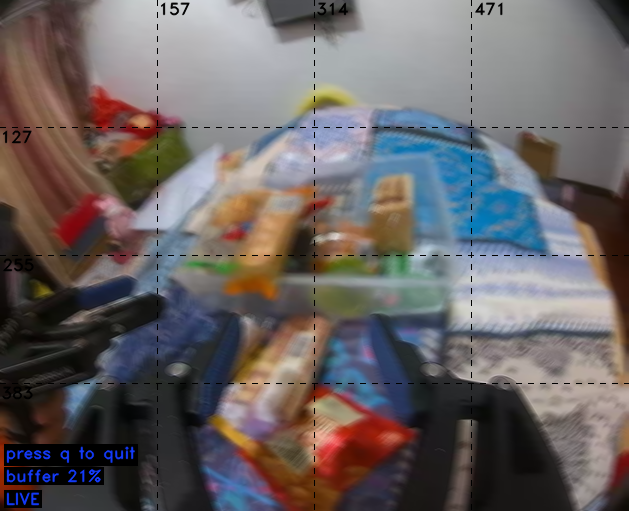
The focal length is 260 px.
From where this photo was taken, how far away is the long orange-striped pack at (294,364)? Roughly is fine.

6 inches

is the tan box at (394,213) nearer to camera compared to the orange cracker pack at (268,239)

No

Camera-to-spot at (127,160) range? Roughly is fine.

43 inches

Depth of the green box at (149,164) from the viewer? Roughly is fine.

47 inches

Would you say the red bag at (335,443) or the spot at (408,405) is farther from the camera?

The red bag at (335,443)

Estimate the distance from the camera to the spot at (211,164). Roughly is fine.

32 inches

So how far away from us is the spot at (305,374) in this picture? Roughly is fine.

6 inches

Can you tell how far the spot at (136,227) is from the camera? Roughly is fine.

31 inches

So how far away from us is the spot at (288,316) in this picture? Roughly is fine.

9 inches

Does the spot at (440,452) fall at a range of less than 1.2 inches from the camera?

No

